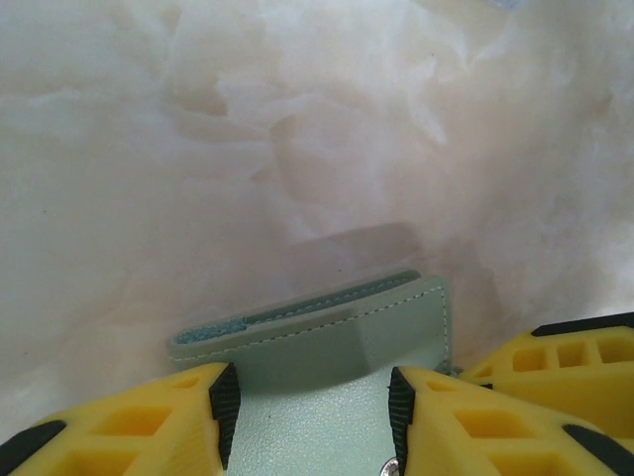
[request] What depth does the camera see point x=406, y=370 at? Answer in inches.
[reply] Point x=406, y=370 sits about 3.4 in away.
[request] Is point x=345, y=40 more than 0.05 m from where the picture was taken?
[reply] Yep.
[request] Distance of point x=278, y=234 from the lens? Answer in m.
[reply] 0.107 m from the camera.
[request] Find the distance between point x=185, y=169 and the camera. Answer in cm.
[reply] 9.4 cm, roughly.
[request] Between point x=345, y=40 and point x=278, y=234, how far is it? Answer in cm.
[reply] Around 5.5 cm, point to point.
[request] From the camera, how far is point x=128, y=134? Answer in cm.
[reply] I'd say 8.8 cm.
